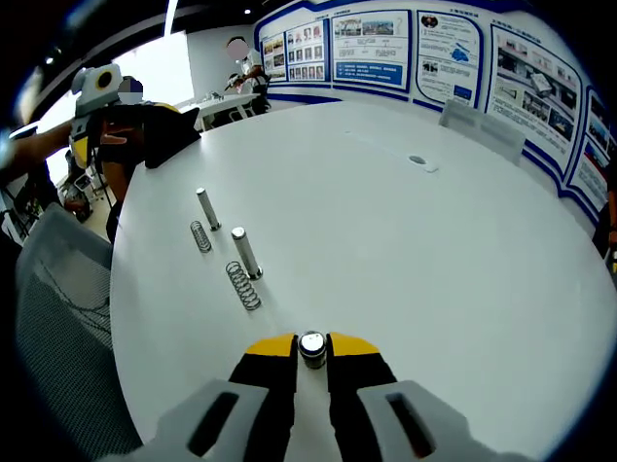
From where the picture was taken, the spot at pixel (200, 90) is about 310 centimeters away.
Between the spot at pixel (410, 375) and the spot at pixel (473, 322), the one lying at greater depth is the spot at pixel (473, 322).
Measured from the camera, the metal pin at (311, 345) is 10 centimeters away.
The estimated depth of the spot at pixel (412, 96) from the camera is 161 centimeters.
